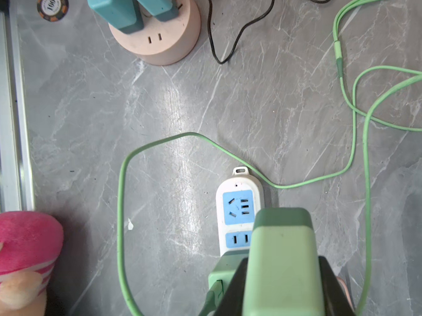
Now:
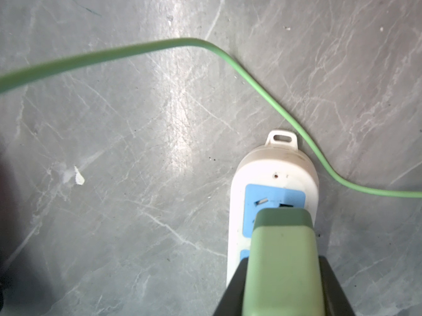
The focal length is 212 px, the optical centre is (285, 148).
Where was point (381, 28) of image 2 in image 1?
[273, 111]
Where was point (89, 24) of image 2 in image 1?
[142, 140]
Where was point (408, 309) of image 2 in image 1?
[345, 266]
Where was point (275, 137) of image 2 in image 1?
[236, 170]
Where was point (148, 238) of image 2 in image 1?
[171, 257]
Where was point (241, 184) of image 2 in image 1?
[220, 196]
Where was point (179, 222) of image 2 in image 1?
[190, 240]
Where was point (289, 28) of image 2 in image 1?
[233, 120]
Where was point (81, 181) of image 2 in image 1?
[131, 227]
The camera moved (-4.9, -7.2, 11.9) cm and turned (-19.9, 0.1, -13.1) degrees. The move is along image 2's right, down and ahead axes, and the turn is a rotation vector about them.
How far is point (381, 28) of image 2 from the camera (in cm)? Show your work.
In image 1: (273, 111)
Lens distortion: small, but non-square pixels can throw off triangulation
Depth ~ 11.9 cm
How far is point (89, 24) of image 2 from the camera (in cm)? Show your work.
In image 1: (142, 140)
Lens distortion: small, but non-square pixels can throw off triangulation
Depth ~ 12.8 cm
